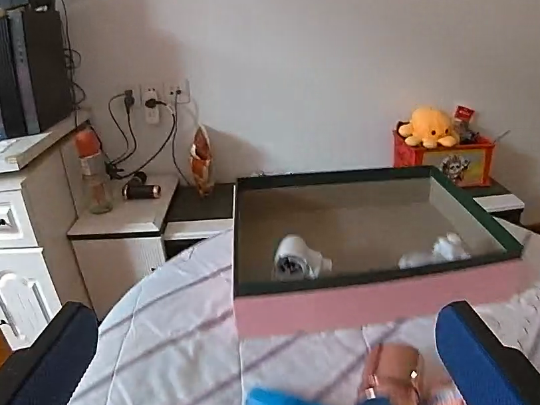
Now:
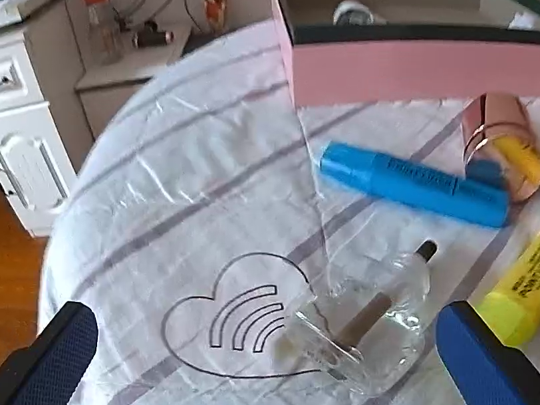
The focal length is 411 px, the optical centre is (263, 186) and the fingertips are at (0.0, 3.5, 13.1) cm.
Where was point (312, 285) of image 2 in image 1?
out of view
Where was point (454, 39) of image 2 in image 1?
[373, 282]
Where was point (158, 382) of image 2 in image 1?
out of view
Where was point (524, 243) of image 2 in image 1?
out of view
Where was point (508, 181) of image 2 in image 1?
out of view
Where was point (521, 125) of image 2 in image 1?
[401, 381]
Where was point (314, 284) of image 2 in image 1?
out of view
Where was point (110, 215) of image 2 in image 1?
out of view
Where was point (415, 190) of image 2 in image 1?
out of view
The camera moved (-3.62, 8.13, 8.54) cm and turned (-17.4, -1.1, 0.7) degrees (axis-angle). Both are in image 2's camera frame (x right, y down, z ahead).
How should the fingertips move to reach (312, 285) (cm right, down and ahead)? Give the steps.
Match in image 1: out of view, so can't triangulate
Depth ≈ 16.6 cm
Right of the camera = (x − centre x) × depth ÷ focal length = (312 − 263) × 16.6 ÷ 411 = 2.0 cm
Down from the camera = (y − centre y) × depth ÷ focal length = (285 − 186) × 16.6 ÷ 411 = 4.0 cm
Offset = (right, down, depth) − fingertips = (2.0, 4.0, 16.6) − (0.0, 3.5, 13.1) = (2.0, 0.5, 3.5) cm
Between the fingers? no
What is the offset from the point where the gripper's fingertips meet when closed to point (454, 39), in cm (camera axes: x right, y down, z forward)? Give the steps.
Match in image 1: (373, 282)
Lens distortion: too large to triangulate
Depth ≈ 25.4 cm
Right of the camera ≈ 13.5 cm
Down from the camera ≈ -10.4 cm
Offset = (right, down, depth) − fingertips = (13.5, -10.4, 25.4) − (0.0, 3.5, 13.1) = (13.5, -13.9, 12.3) cm
Between the fingers? no
